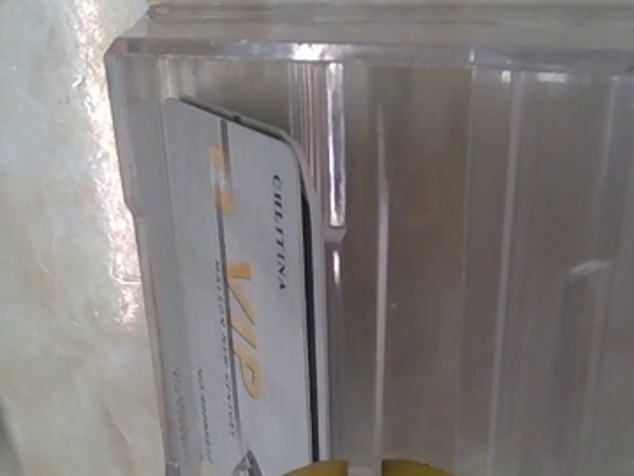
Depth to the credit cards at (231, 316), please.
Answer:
12.5 cm
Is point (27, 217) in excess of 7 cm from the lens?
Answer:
yes
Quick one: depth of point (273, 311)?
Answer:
10.8 cm
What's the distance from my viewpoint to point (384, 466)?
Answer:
8.7 cm
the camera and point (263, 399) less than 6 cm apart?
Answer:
no
